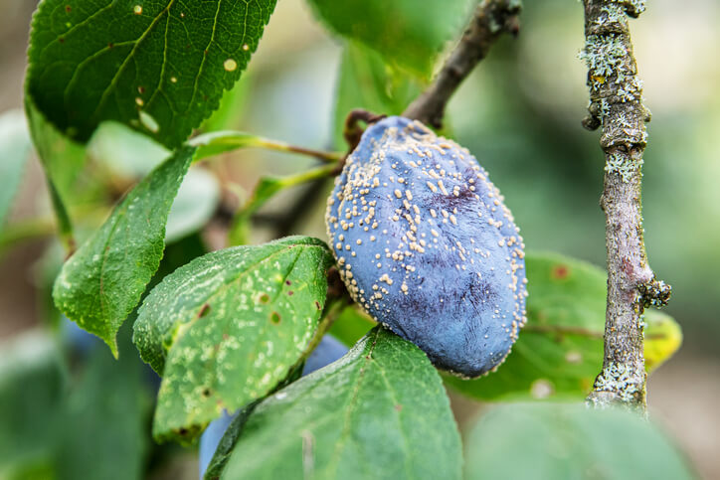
Q: Does the blue plum seen at (x=429, y=245) fit in 1.3 cm of space side to side? Write 1 for yes and 0 for no.
A: 0
Q: Tell me how far it is between the blue plum seen at (x=429, y=245) and the spotted leaf seen at (x=230, y=328). Reply in plain English.
A: I'd say 3.6 cm.
Q: I need the length of the blue plum seen at (x=429, y=245). Reply in plain English.
A: around 4.6 cm
